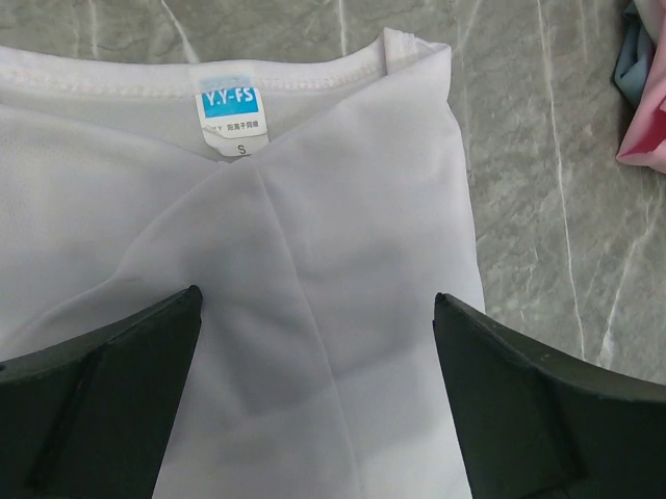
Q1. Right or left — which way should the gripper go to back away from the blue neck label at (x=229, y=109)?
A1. Right

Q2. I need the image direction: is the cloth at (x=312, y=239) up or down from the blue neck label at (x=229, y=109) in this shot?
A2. Down

